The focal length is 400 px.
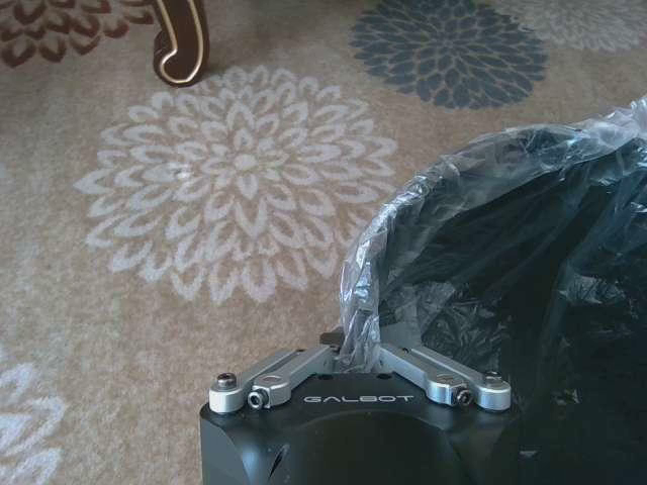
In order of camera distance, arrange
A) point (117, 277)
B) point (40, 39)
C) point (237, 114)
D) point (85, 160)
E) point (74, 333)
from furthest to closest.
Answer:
point (40, 39) > point (237, 114) > point (85, 160) > point (117, 277) > point (74, 333)

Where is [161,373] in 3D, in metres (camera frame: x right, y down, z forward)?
(-0.174, 0.133, 0.421)

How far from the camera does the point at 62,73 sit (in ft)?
2.181

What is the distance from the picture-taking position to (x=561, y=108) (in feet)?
2.229

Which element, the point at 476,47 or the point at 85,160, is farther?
the point at 476,47

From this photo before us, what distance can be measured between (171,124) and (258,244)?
0.862ft

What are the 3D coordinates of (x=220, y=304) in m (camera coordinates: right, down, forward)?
(-0.122, 0.066, 0.464)

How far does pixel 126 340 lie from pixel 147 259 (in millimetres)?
103

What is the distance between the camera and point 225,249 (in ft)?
1.654

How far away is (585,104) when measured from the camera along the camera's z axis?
689 millimetres

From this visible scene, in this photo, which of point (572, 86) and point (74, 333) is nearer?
point (74, 333)

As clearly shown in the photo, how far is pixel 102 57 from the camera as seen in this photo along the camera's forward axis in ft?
2.274

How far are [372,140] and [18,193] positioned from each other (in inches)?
19.76

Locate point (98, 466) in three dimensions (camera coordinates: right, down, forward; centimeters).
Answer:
(-21.4, 20.6, 37.4)

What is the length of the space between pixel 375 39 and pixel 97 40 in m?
0.512

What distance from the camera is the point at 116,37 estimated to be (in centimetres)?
72.3

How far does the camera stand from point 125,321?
0.448m

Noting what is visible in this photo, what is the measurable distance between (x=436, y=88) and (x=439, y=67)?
2.45 inches

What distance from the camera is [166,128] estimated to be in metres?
0.609

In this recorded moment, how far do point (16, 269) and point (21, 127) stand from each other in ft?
0.836

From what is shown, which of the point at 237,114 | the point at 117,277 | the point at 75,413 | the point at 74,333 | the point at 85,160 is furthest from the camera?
the point at 237,114

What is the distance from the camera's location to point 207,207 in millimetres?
536

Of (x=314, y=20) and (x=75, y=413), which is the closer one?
(x=75, y=413)
